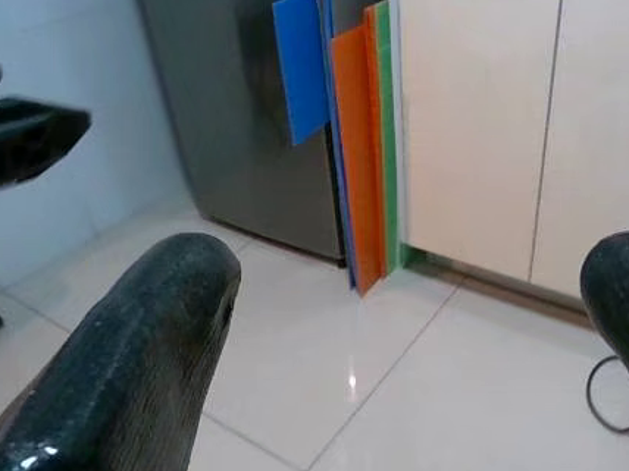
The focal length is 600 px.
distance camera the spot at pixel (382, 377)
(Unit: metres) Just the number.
1.098
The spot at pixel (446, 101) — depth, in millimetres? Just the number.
1051
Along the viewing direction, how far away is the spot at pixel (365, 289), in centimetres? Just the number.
130.3
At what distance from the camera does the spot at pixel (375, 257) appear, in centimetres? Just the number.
129.8
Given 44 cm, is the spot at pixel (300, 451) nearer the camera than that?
No.
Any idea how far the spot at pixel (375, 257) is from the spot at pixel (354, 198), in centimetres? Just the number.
17.3
